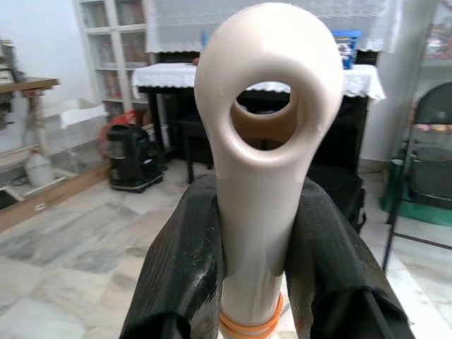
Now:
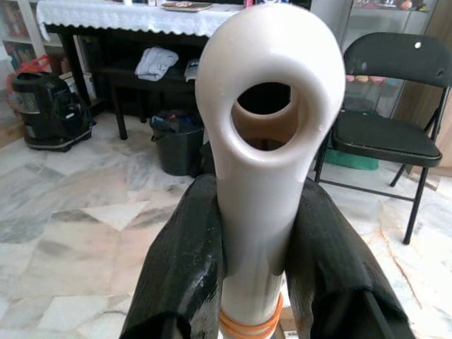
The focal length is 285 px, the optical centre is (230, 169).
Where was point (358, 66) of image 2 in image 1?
[433, 115]
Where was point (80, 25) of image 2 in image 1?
[165, 86]
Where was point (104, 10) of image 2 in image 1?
[185, 73]
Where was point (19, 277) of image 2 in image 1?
[95, 306]
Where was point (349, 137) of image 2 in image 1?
[428, 188]
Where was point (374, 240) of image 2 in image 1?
out of view
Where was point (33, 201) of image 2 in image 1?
[111, 236]
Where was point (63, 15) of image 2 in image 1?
[152, 79]
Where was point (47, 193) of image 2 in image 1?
[123, 229]
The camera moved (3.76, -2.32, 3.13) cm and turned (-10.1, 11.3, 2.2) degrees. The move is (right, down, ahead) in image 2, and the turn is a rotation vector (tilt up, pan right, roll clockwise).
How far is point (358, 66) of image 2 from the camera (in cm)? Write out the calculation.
Same point in image 1: (433, 115)
Lens distortion: small
Without the rotation = (433, 115) rotated by (10.1, -11.3, -2.2) degrees = (362, 63)
Disparity in x = 362 − 358 = 4 px, too small to triangulate
Estimated depth ≈ 114.9 cm
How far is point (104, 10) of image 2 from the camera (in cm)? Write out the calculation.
Same point in image 1: (185, 73)
Lens distortion: small
Without the rotation = (185, 73) rotated by (10.1, -11.3, -2.2) degrees = (113, 8)
Disparity in x = 113 − 104 = 9 px, too small to triangulate
Estimated depth ≈ 134.0 cm
